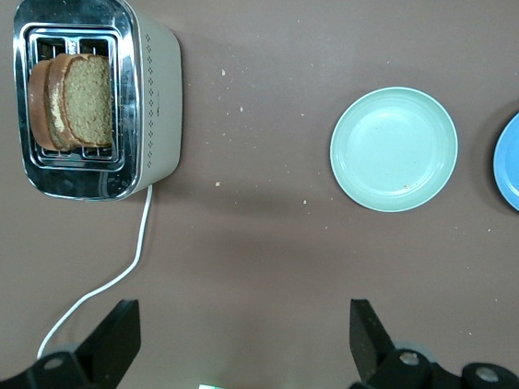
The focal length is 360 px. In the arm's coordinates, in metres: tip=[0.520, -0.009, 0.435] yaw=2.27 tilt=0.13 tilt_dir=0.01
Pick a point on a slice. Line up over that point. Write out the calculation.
Slice: at (79, 91)
Where the gripper would land: (284, 158)
Offset right in the picture: about -0.219 m
Offset up in the picture: about 0.110 m
Picture right, in the arm's axes = (cos(yaw), sin(yaw)) = (cos(2.27), sin(2.27)) = (-0.644, 0.765)
Picture up, in the arm's axes = (-sin(yaw), cos(yaw)) = (-0.765, -0.644)
Move = offset right * picture right + offset up * picture up = -0.219 * (-0.644, 0.765) + 0.110 * (-0.765, -0.644) = (0.057, -0.238) m
Target = tip + move = (0.520, -0.009) + (0.057, -0.238) = (0.577, -0.247) m
Distance to move = sqrt(0.057^2 + (-0.238)^2) = 0.245 m
Lined up before the move (within 0.02 m)? 0.245 >= 0.02, so no
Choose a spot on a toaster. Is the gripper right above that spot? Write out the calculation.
Toaster: at (76, 19)
Where the gripper would land: (284, 158)
Offset right in the picture: about -0.227 m
Offset up in the picture: about 0.191 m
Picture right, in the arm's axes = (cos(yaw), sin(yaw)) = (cos(2.27), sin(2.27)) = (-0.644, 0.765)
Picture up, in the arm's axes = (-sin(yaw), cos(yaw)) = (-0.765, -0.644)
Move = offset right * picture right + offset up * picture up = -0.227 * (-0.644, 0.765) + 0.191 * (-0.765, -0.644) = (0.000, -0.297) m
Target = tip + move = (0.520, -0.009) + (0.000, -0.297) = (0.520, -0.306) m
Distance to move = sqrt(0.000^2 + (-0.297)^2) = 0.297 m
Lined up (within 0.02 m)? 0.297 >= 0.02, so no
